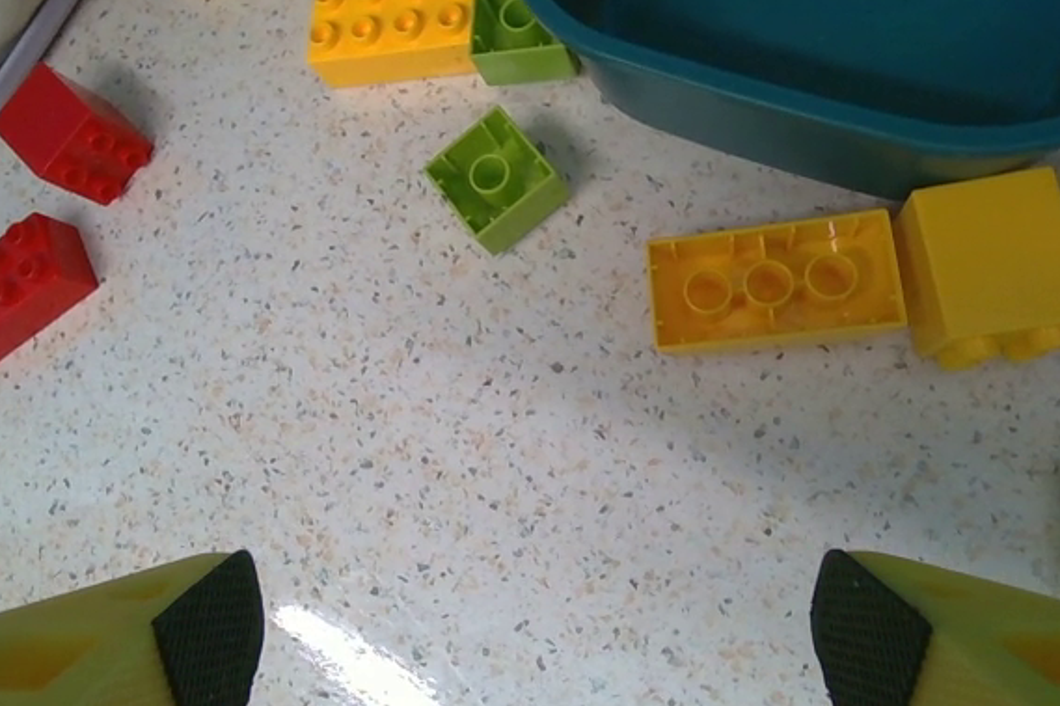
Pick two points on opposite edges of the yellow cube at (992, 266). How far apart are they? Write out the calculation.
Real span ≈ 4.5 cm
Opposite edges: (976, 180), (1010, 357)
Span in the image = sqrt((1010 - 976)^2 + (357 - 180)^2) = 180 px
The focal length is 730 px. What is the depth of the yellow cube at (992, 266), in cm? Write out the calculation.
Distance = focal length * real span / span in the image = 730 * 4.5 / 180 = 18.2 cm
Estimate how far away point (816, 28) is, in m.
0.223
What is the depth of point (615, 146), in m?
0.237
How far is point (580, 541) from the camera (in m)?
0.215
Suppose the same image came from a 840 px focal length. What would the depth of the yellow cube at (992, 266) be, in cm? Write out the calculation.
Distance = focal length * real span / span in the image = 840 * 4.5 / 180 = 21.0 cm
